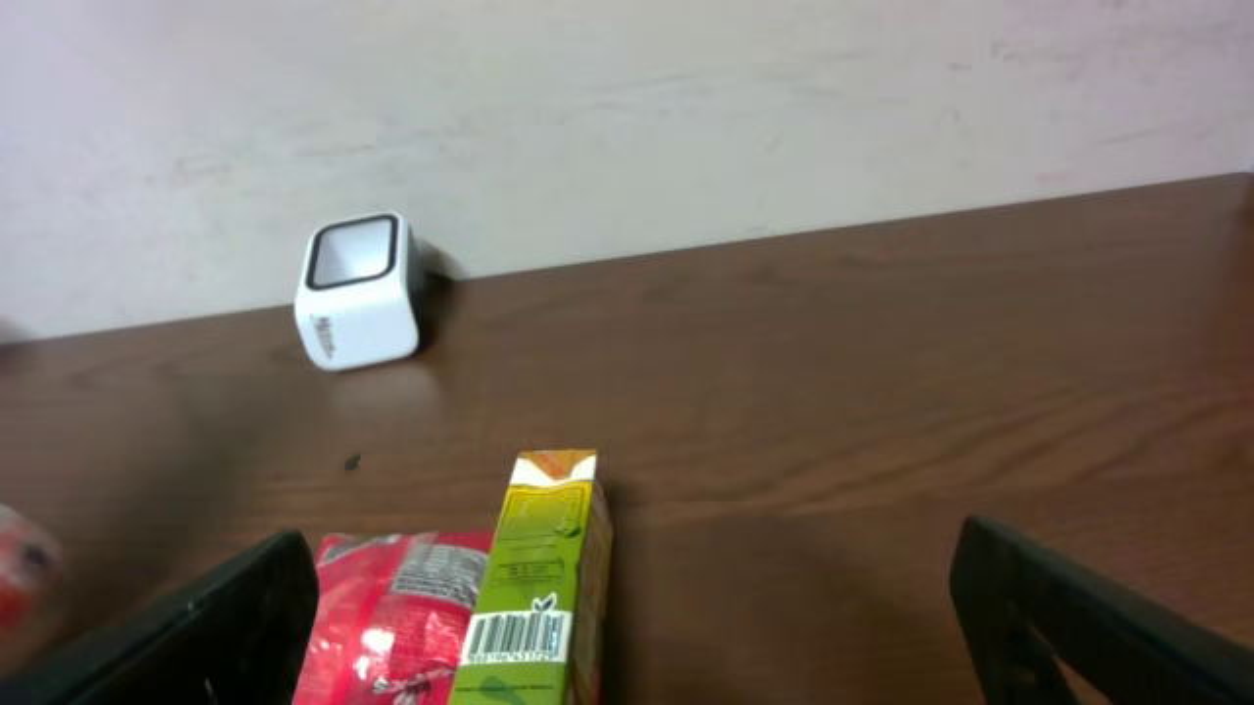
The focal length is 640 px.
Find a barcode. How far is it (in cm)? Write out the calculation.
Location: (516, 637)
Opposite edges: (468, 638), (568, 635)
Apparent span = √((568 - 468)² + (638 - 635)²) = 100 px
True span ≈ 3.5 cm
Depth = focal length × true span / apparent span = 640 × 3.5 / 100 = 22.4 cm
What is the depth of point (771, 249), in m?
0.58
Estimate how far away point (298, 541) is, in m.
0.09
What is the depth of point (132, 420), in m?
0.49
